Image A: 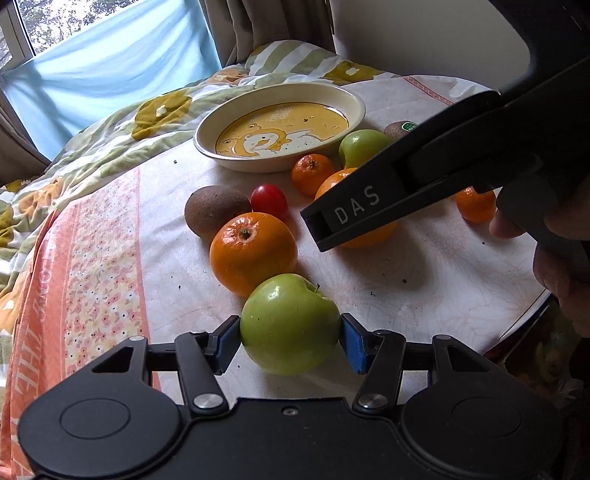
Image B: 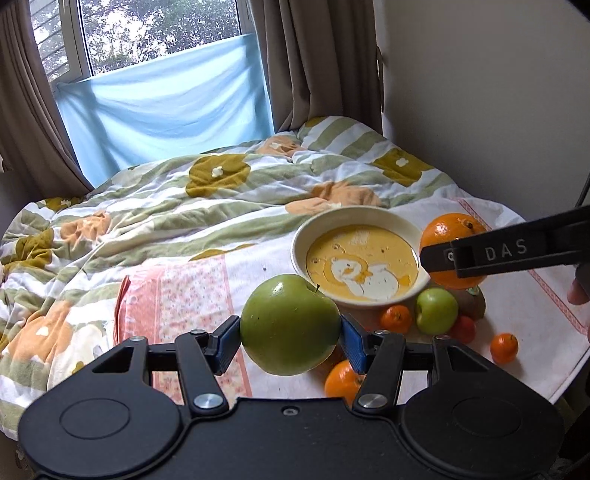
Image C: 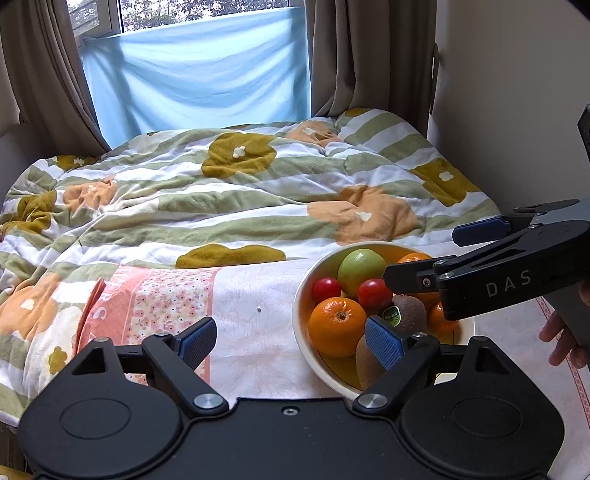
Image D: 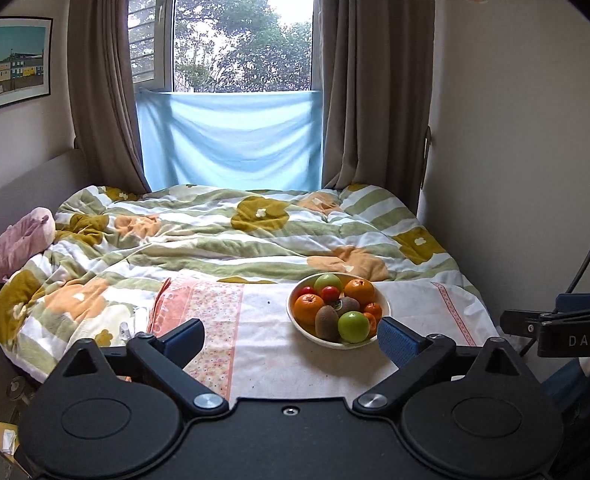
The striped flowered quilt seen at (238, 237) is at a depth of 1.107 metres.
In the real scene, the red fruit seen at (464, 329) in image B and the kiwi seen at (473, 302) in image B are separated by 0.034 metres, point to point.
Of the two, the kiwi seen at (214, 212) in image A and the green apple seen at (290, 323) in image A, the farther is the kiwi.
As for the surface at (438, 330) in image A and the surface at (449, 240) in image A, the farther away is the surface at (449, 240) in image A.
